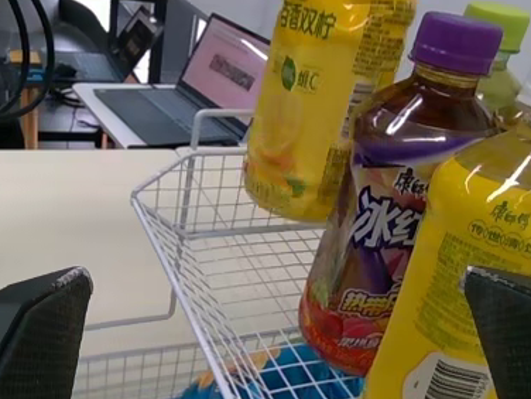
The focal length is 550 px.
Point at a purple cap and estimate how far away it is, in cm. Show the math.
Pixel: (451, 43)
Opposite edges: (419, 33), (497, 54)
Size in the image = sqrt((497 - 419)^2 + (54 - 33)^2) = 81 px
Actual size: about 2.7 cm
Depth = focal length * actual size / size in the image = 550 * 2.7 / 81 = 18.3 cm
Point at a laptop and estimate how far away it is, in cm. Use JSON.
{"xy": [222, 75], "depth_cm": 127.2}
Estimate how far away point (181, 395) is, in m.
0.36
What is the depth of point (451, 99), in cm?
19.7
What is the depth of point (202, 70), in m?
1.32
